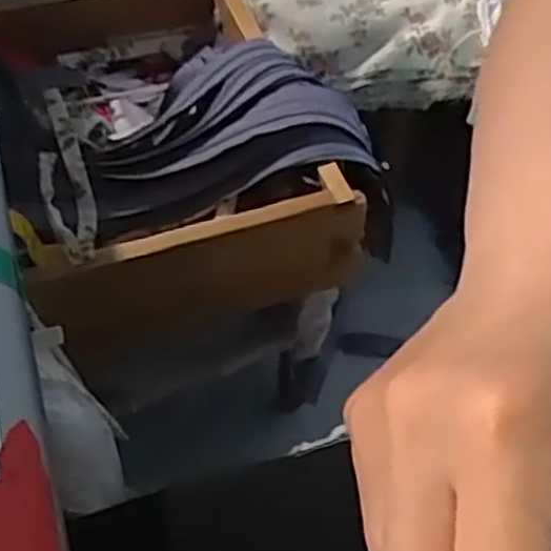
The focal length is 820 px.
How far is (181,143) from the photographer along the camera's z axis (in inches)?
25.62

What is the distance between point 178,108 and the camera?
2.216ft

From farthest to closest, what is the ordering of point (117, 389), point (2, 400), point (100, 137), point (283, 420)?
point (283, 420), point (117, 389), point (100, 137), point (2, 400)

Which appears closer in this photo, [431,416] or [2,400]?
[431,416]

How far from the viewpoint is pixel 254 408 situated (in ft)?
3.603

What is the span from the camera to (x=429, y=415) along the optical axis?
172 millimetres

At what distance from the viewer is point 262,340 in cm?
87.2

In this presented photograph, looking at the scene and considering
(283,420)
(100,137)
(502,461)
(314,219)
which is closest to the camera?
(502,461)

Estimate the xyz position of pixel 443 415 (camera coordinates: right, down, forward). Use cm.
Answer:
(3.5, 3.0, 16.9)

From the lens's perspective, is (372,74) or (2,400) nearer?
(2,400)

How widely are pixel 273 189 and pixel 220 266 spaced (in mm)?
75

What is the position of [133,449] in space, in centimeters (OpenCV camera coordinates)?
(-18.3, 22.6, 106.0)

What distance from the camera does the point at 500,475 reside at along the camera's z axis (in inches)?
6.24

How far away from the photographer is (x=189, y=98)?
26.87 inches

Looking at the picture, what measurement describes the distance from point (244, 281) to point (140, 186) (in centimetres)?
11.0

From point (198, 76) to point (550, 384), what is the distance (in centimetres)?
58.4

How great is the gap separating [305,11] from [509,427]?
80.6 cm

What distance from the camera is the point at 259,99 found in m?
0.665

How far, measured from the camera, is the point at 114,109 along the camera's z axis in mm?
728

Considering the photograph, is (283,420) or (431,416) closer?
(431,416)

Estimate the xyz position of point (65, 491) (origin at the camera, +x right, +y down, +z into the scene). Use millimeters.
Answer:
(-115, 120, 453)

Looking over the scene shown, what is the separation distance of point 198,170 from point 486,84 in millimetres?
353

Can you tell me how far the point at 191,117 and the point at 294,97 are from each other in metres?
0.083
